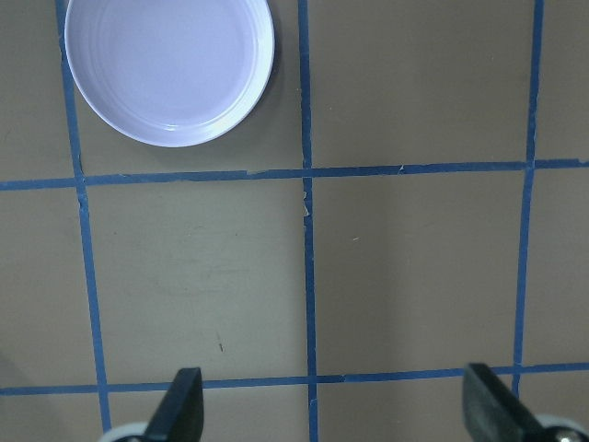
Would you say the plate at pixel (172,71) is left or right of the gripper?
=> Should be left.
Determine if the end effector, advanced 70 centimeters along its pointing direction, would still be short of the plate at pixel (172,71).
=> No
In the gripper's own coordinates, how far up or down is the plate at pixel (172,71) from its approach axis, in centimetres?
=> 18.0 centimeters up.
